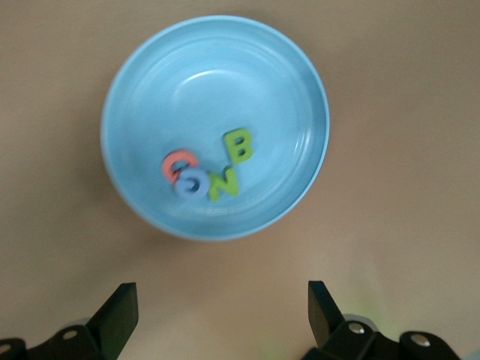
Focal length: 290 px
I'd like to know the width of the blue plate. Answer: approx. 19.4 centimetres
